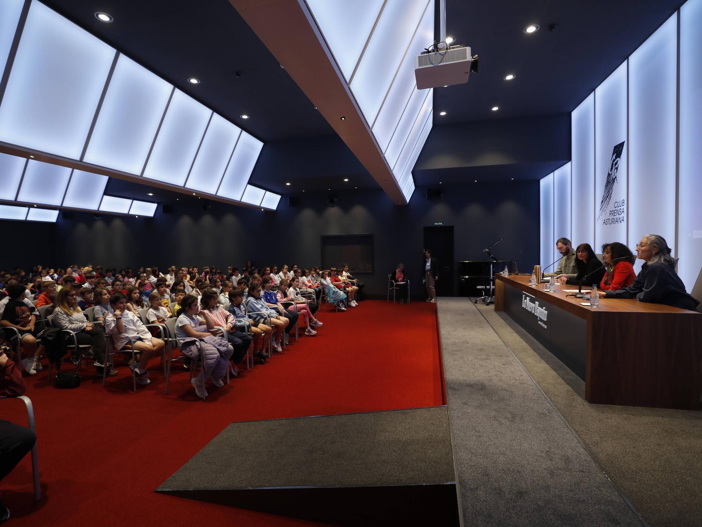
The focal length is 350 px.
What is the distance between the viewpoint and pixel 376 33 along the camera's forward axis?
3734 millimetres

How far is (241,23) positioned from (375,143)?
2393 millimetres

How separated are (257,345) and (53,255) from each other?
14687 mm

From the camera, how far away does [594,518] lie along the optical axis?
1.58m

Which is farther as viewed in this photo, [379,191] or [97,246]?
[97,246]

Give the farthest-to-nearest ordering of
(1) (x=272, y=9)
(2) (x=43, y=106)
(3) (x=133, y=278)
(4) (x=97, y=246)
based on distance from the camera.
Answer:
(4) (x=97, y=246) → (3) (x=133, y=278) → (2) (x=43, y=106) → (1) (x=272, y=9)

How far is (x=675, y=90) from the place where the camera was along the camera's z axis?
4.86m

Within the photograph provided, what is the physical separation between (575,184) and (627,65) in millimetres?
2775

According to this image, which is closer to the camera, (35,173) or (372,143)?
(372,143)

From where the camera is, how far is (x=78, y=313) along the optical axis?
4.41 metres

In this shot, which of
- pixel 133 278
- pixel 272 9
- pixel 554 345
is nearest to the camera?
pixel 272 9

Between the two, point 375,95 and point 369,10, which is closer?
point 369,10

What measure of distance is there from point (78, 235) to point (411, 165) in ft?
47.1

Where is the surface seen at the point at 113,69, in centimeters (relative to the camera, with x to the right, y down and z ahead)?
(-378, -307, 538)

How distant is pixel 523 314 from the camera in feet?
18.4

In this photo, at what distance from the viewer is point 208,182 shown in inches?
353

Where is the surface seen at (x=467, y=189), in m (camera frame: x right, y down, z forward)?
(3.70, -2.36, 11.27)

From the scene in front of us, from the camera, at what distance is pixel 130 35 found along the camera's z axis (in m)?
4.75

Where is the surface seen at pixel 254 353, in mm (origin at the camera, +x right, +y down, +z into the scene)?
(-1515, 1394, 5367)

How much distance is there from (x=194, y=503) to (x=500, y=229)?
10.8 meters

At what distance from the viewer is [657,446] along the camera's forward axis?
2219 millimetres

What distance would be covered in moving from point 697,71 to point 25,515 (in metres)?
7.77

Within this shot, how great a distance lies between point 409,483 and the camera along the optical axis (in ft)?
6.68
